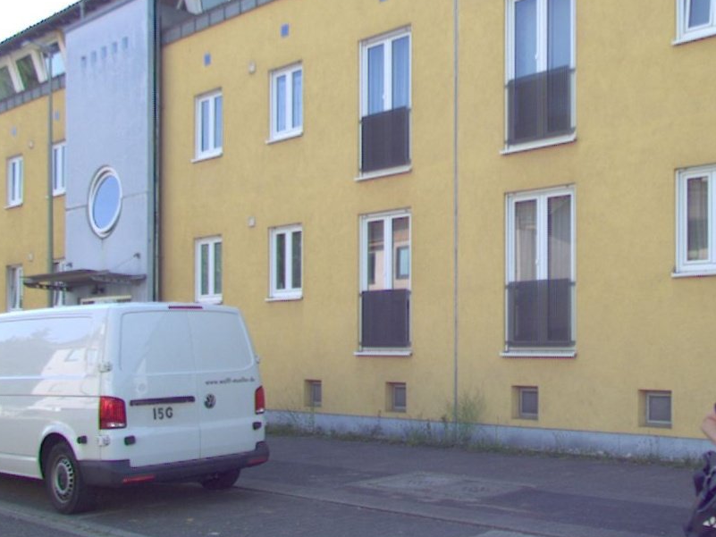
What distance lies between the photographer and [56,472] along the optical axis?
8518 mm

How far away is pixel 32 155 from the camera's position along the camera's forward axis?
23485 millimetres

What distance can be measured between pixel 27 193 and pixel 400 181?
13169mm

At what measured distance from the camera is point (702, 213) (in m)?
10.7

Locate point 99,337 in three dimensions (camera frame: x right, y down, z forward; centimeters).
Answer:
(-227, 61, 817)

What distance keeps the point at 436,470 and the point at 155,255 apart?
34.2 ft

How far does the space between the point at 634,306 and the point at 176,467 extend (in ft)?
19.2

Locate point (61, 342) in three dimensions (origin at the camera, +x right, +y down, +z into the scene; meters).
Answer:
(-2.76, 0.69, 8.67)

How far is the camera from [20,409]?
897cm

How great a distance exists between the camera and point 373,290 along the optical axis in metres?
14.7

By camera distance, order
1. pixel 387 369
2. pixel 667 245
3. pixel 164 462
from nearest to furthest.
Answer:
pixel 164 462 → pixel 667 245 → pixel 387 369

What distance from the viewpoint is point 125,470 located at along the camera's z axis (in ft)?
26.0

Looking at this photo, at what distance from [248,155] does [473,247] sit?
18.7ft

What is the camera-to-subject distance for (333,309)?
15.0 metres

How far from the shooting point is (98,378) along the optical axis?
26.4 feet

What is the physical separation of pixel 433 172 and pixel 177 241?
7004 millimetres

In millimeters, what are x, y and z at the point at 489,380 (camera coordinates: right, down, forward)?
(1877, 1541, 12497)

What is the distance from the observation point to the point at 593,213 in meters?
11.4

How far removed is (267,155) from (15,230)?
10458 mm

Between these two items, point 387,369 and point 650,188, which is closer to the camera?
point 650,188

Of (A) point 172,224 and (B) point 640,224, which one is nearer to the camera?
(B) point 640,224

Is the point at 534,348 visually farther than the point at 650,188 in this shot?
Yes

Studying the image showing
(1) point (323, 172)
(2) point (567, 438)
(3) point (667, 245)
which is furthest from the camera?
(1) point (323, 172)
